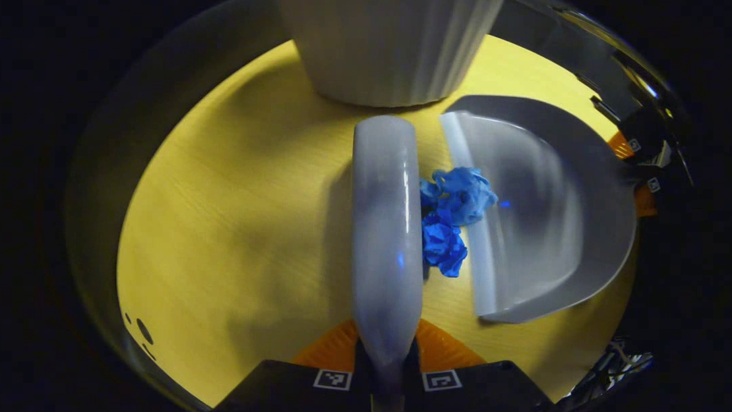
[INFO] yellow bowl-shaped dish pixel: Not in view.
[INFO] distance from camera to the spot at pixel x=411, y=337 (cm): 9.1
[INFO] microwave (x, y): Can't see any microwave.
